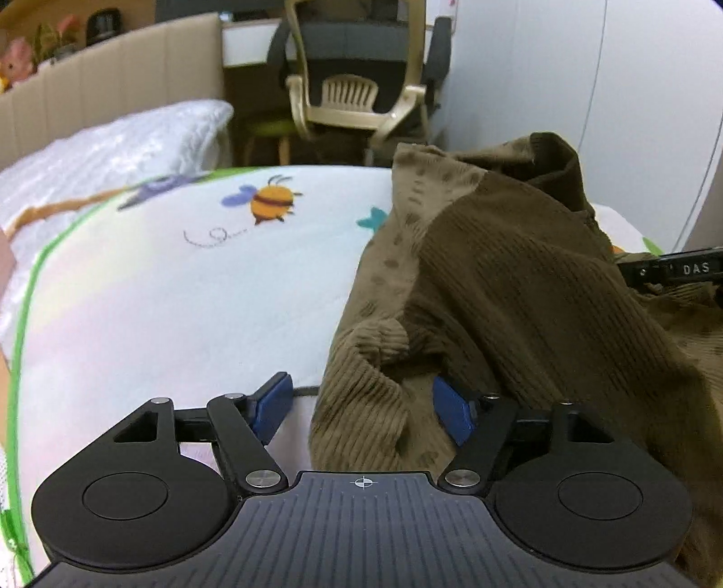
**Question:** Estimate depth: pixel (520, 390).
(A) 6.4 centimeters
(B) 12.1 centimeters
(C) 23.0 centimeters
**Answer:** (B)

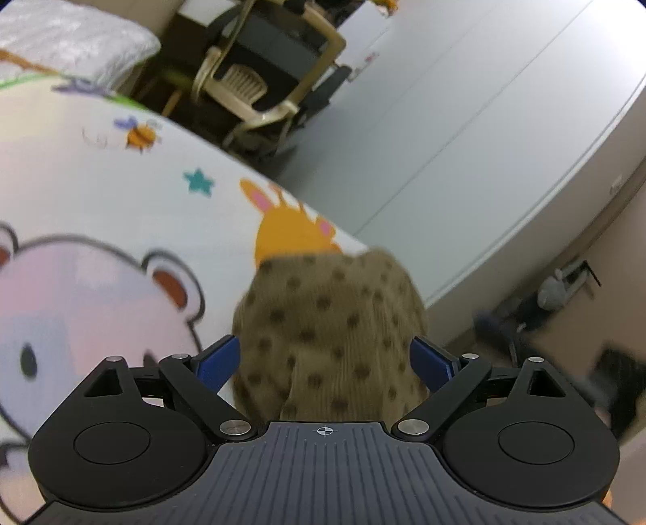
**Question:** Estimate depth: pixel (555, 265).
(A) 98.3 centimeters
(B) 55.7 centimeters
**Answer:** (A)

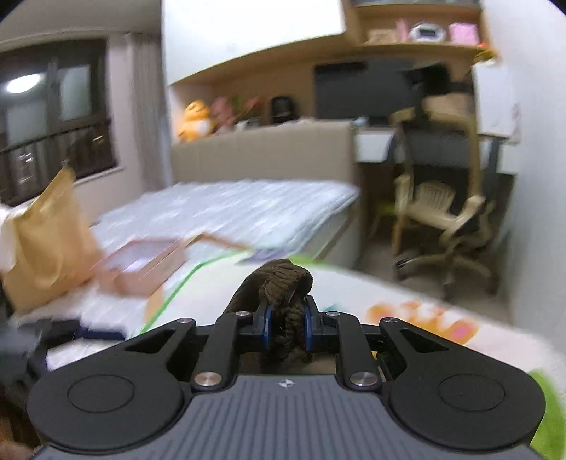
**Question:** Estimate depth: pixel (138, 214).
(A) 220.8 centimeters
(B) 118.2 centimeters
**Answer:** (B)

